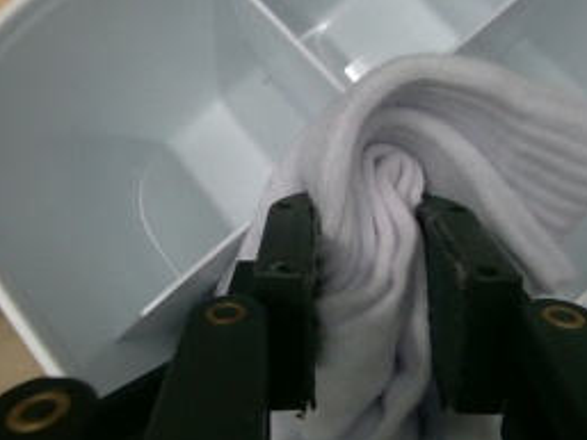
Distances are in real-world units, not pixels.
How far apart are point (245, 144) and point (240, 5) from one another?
0.047 meters

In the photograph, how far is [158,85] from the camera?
0.153 metres

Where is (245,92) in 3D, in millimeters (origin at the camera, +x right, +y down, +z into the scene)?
(-17, -46, 175)

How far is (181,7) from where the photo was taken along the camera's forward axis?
134 mm

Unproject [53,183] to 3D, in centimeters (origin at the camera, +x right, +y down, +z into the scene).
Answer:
(-6.0, -0.9, 12.6)

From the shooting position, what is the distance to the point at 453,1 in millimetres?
174

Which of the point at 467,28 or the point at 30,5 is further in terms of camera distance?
the point at 467,28

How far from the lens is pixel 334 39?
0.176m

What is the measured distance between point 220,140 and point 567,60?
12.1 centimetres

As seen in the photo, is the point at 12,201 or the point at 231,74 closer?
the point at 12,201

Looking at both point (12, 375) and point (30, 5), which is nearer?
point (30, 5)

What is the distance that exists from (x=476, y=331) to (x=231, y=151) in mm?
119

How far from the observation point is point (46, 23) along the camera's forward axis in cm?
11.0

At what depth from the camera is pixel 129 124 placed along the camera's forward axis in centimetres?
15.5

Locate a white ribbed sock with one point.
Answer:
(428, 153)

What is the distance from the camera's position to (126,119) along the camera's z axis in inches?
6.02

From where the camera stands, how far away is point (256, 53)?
0.168 m

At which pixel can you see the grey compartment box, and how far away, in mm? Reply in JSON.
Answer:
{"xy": [5, 153], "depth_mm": 111}
